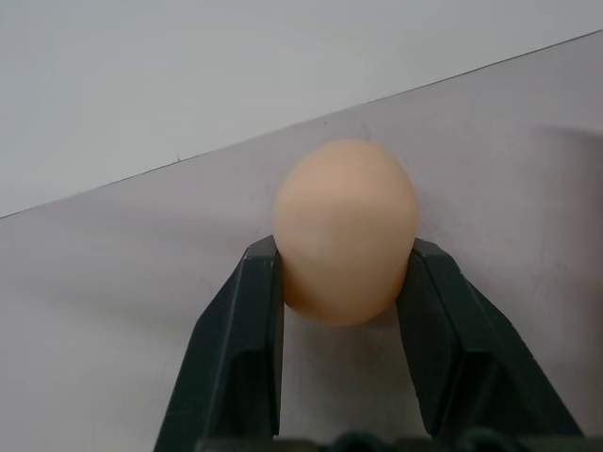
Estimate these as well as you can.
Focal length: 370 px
What depth would a depth sensor at the camera report for the loose eggs at (345, 229)?
1. 5 inches
2. 3 inches
2. 3 inches
Does the gap between the lens and point (361, 279) exceed 1.5 inches?
1. No
2. Yes
2. Yes
If you stretched a string from point (201, 181) straight to point (440, 104), how long would it be?
1. 2 inches
2. 13 inches
3. 4 inches
4. 7 inches
3. 4 inches
Quick one: point (189, 214) or point (322, 298), which is farther out from the camera?
1. point (189, 214)
2. point (322, 298)
1. point (189, 214)
Looking at this photo, would you say point (440, 268) is nearer to the camera than point (201, 181)?
1. Yes
2. No
1. Yes
Compute the depth of point (440, 104) in camera coordinates.
1. 3 inches
2. 5 inches
2. 5 inches
Give the depth of point (551, 56) relative to the camera.
1. 24 inches
2. 5 inches
3. 50 inches
4. 11 inches
2. 5 inches
